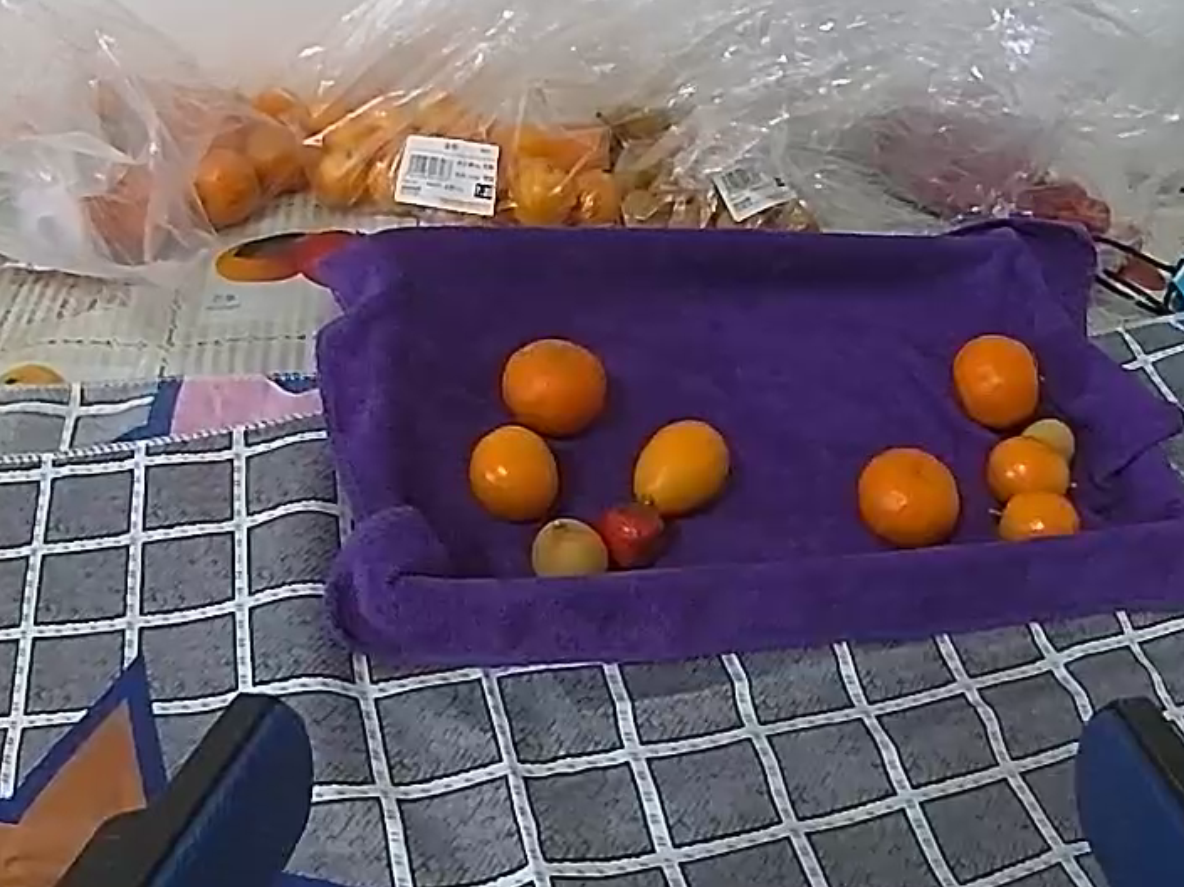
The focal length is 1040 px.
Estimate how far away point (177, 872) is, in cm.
7.7
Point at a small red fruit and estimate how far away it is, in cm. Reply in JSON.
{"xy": [632, 535], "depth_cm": 36.2}
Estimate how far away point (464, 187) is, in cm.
50.8
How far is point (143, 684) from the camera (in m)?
0.302
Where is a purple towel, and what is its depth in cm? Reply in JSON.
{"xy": [810, 345], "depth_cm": 48.9}
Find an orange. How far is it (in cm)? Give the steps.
Pixel: (548, 383)
Opposite edges: (501, 387), (605, 387)
Size in the image = 605 - 501 = 104 px
Actual size ≈ 4.1 cm
Depth = focal length * actual size / size in the image = 1040 * 4.1 / 104 = 41.0 cm
